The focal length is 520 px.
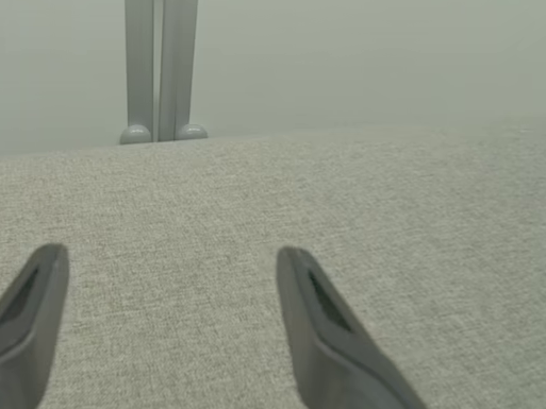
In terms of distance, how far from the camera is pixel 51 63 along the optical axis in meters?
0.543

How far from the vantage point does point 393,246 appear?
24.7cm

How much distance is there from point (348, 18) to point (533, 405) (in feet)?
1.817

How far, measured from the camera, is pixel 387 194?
0.291 metres

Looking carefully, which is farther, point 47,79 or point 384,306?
point 47,79

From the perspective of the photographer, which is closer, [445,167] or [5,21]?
[445,167]

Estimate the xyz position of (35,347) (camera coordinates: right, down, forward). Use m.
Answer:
(-0.037, 0.023, 0.076)

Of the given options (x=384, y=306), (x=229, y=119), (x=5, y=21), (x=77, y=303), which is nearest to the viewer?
(x=77, y=303)

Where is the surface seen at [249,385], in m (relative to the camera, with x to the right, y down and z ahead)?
(-0.007, 0.059, 0.169)

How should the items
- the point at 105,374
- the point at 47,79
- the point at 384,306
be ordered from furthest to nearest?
the point at 47,79 → the point at 384,306 → the point at 105,374

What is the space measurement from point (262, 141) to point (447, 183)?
112mm

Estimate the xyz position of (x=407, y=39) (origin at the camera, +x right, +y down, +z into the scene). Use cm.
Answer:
(16.2, -20.5, 71.0)

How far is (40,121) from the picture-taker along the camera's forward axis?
0.572m

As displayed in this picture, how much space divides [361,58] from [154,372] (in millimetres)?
599

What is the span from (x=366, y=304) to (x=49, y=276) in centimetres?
14.6

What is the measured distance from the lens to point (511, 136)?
40.4 cm

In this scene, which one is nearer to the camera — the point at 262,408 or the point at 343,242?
the point at 262,408

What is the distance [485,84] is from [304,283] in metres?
0.788

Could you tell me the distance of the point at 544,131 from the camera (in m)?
0.423

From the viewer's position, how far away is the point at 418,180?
0.313 metres

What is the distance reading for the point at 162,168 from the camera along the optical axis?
29.6 cm

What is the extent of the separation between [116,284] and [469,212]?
181 millimetres

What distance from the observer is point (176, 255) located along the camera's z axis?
0.219 m
